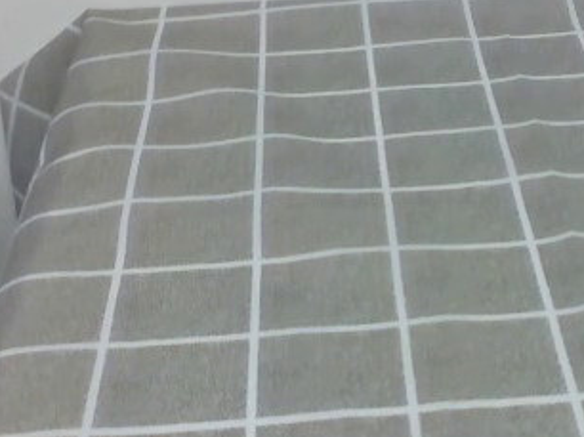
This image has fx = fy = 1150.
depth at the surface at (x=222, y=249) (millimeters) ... 415
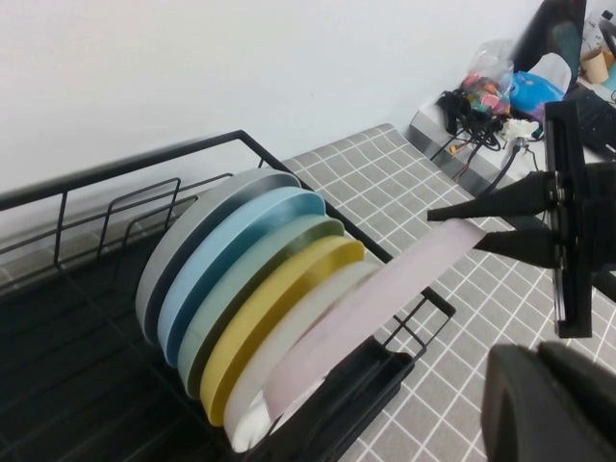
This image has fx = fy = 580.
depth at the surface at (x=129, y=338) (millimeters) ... 504
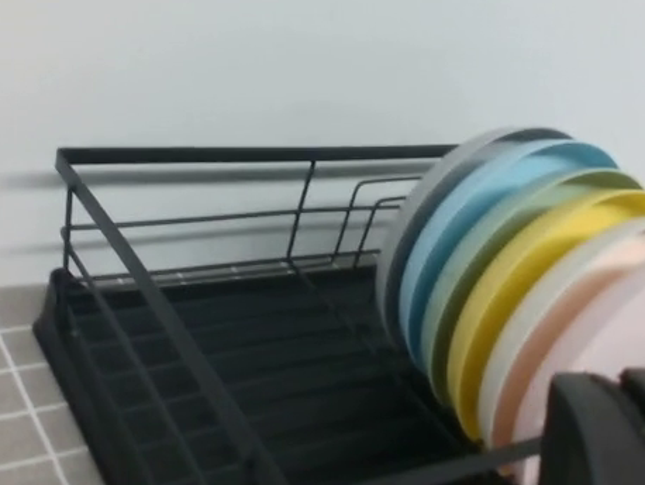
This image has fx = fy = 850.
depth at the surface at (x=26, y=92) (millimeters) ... 505
